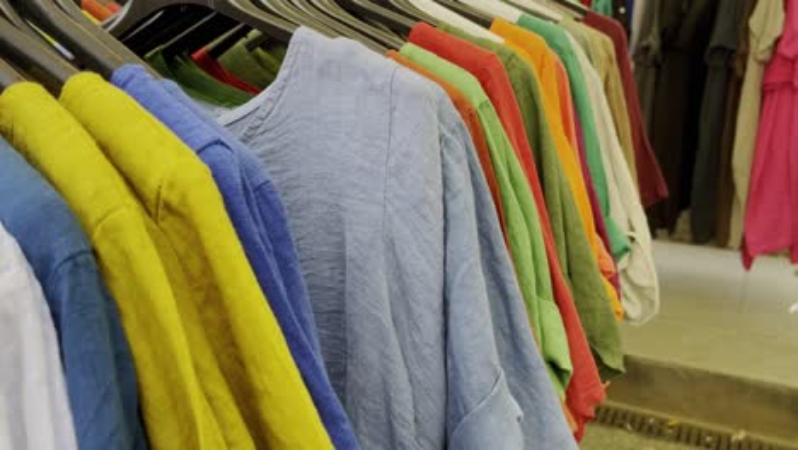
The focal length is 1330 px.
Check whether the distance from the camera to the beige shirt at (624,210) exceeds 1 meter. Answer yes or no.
Yes.
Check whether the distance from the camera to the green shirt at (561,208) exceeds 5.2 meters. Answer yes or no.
No.
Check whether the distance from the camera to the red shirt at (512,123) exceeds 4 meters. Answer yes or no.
No.
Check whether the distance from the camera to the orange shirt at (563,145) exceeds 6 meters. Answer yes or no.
No.
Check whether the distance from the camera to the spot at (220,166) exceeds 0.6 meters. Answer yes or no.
Yes.
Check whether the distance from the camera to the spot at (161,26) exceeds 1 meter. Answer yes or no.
Yes.
